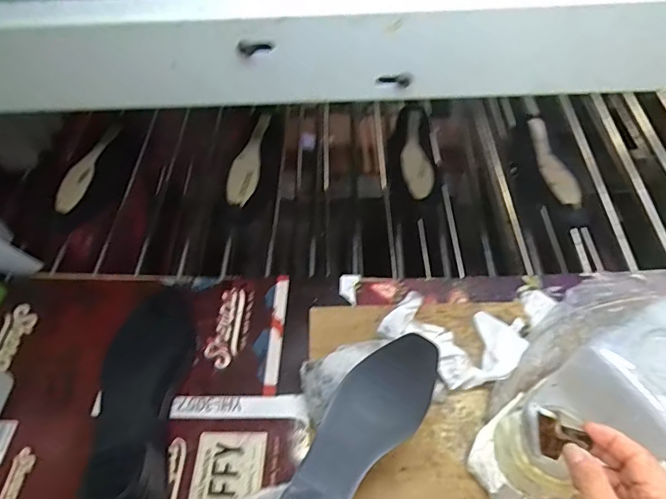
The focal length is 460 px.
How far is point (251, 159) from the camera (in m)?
0.70
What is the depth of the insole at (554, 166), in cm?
68.2
